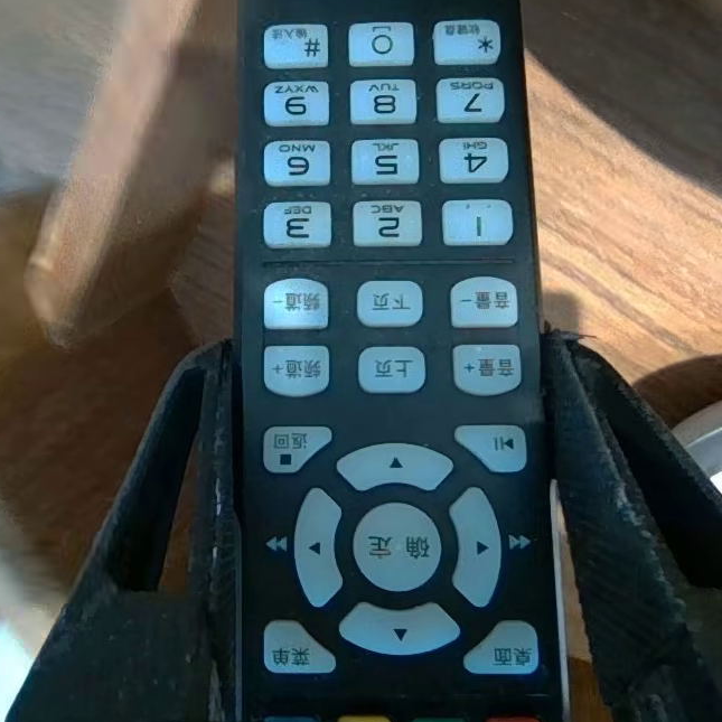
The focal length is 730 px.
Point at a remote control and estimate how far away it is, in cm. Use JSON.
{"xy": [386, 183], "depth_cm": 9.4}
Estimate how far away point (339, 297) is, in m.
0.091
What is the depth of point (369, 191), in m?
0.094
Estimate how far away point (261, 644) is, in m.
0.083
